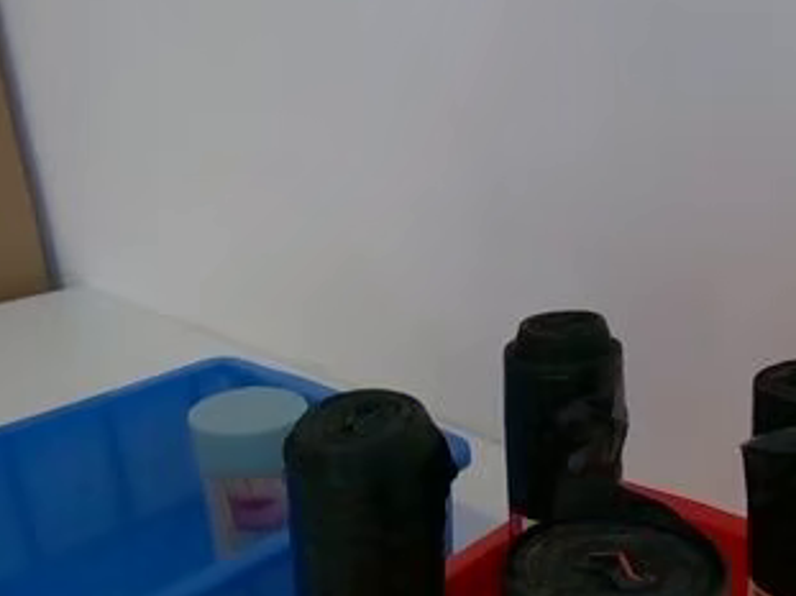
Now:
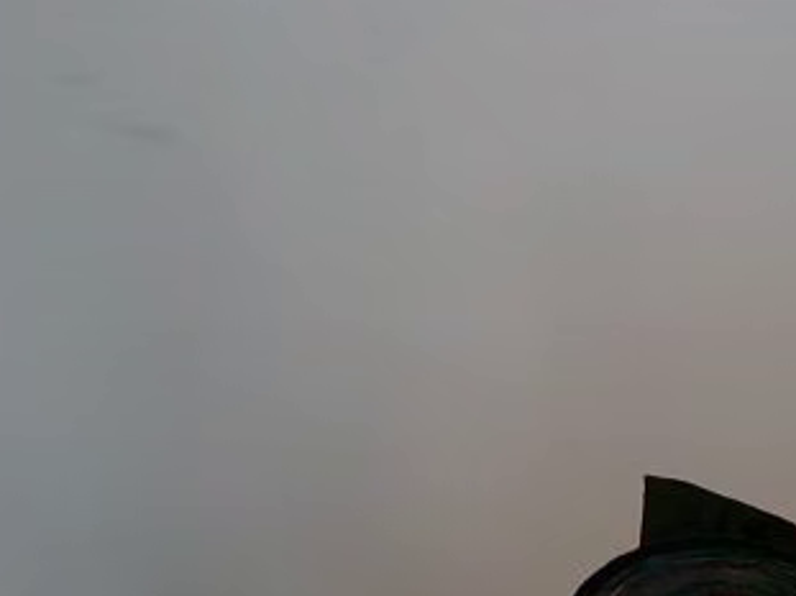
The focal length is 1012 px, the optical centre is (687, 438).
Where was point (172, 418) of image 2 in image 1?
[662, 109]
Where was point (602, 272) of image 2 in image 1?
out of view
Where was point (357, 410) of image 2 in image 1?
out of view
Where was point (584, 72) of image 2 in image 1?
out of view
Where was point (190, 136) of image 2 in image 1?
out of view
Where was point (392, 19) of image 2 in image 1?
out of view
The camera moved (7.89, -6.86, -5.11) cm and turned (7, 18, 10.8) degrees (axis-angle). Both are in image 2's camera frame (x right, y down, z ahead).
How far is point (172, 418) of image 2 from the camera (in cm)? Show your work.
In image 1: (662, 109)
Lens distortion: small
Corrected for the turn = (662, 109) rotated by (-7, -18, -10.8) degrees = (284, 266)
Parallax in y = 266 - 418 = -152 px
Pixels from centre = 266 - 438 = -172 px
Depth = (focal length * move down - pixels from centre * move ahead) / parallax = (1012 * (-6.86) - (-172) * (-5.11)) / (-152) = (-6942.32 - 878.92) / (-152) = -7821.24 / (-152) = 51.5 cm
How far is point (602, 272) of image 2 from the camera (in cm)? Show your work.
In image 1: out of view, so can't triangulate
Depth by eye: about 43.8 cm
